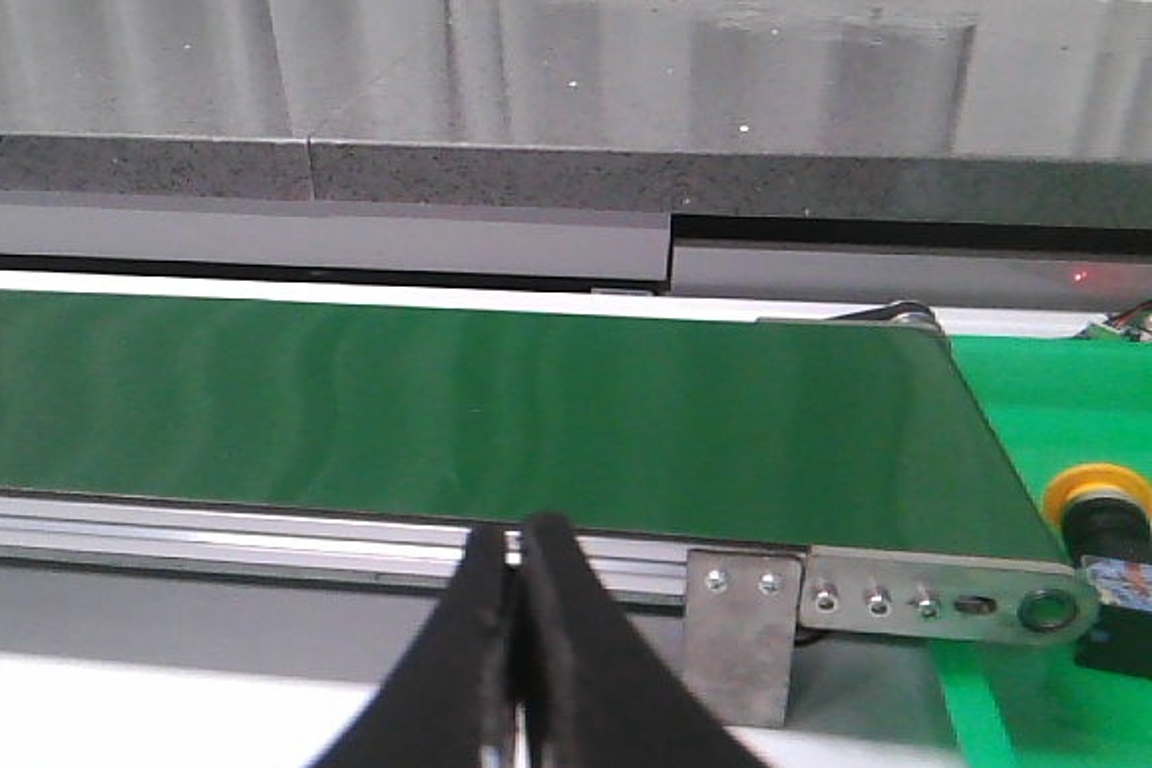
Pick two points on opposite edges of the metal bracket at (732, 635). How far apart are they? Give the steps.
Real size ≈ 3.2 cm
Edges: (685, 632), (792, 640)
Size in the image = sqrt((792 - 685)^2 + (640 - 632)^2) = 107 px
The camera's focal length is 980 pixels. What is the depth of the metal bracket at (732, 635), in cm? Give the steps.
Depth = focal length * real size / size in the image = 980 * 3.2 / 107 = 29.3 cm
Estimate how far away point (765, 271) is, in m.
0.609
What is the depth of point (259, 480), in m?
0.324
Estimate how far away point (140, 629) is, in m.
0.361
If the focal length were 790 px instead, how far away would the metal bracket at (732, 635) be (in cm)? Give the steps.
Depth = focal length * real size / size in the image = 790 * 3.2 / 107 = 23.6 cm
